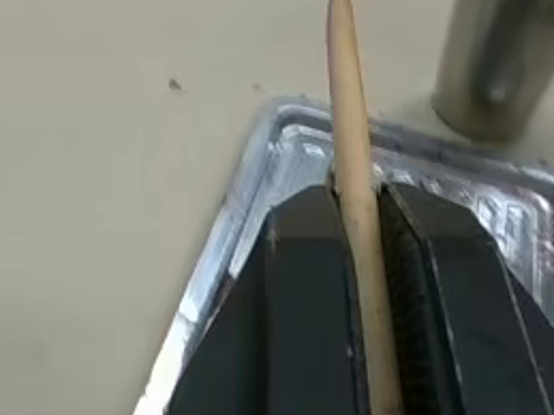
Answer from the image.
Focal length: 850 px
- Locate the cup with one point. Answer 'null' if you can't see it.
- (518, 26)
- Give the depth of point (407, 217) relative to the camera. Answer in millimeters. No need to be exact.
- 84 mm
